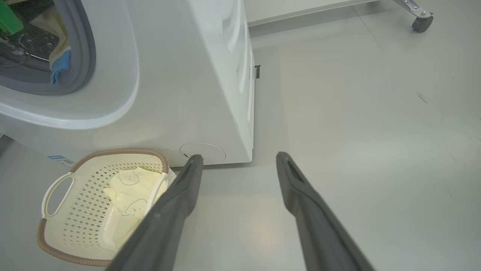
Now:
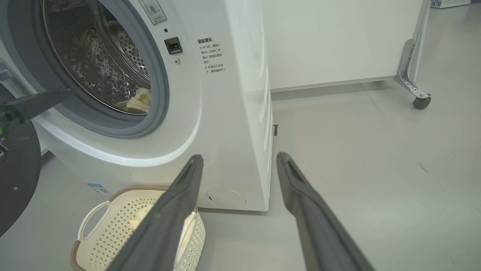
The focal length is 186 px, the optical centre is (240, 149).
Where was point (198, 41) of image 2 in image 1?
out of view
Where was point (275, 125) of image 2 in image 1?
[256, 66]
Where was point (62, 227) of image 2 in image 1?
[37, 205]
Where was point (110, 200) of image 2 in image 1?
[73, 171]
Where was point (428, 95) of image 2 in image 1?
[430, 14]
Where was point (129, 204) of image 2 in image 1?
[98, 173]
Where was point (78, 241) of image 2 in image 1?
[44, 219]
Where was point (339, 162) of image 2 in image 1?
[329, 100]
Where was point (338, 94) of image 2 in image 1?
[328, 22]
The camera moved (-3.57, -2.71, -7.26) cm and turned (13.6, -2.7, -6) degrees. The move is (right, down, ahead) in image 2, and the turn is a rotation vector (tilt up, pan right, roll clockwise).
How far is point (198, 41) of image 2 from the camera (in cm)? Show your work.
Same point in image 1: out of view, so can't triangulate
Depth by eye ≈ 25.2 cm
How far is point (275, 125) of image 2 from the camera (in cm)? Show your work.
Same point in image 1: (256, 66)
Lens distortion: small
With the camera's turn undone = (256, 66) rotated by (-13.6, 2.7, 6) degrees = (269, 117)
Parallax in y = 117 - 125 = -8 px, too small to triangulate
Depth by eye ≈ 88.5 cm
